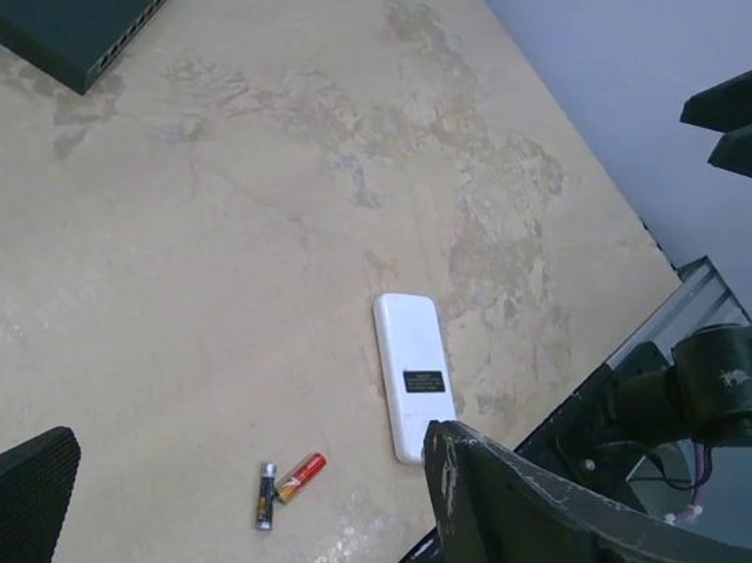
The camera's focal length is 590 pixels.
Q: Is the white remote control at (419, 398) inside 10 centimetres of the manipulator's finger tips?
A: no
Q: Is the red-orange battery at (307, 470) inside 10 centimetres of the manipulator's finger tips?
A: no
